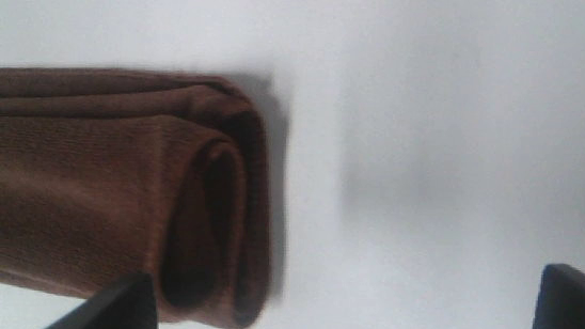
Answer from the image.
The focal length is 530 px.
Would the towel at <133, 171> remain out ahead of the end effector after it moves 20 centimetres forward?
nope

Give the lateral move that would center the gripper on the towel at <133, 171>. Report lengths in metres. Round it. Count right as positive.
-0.07

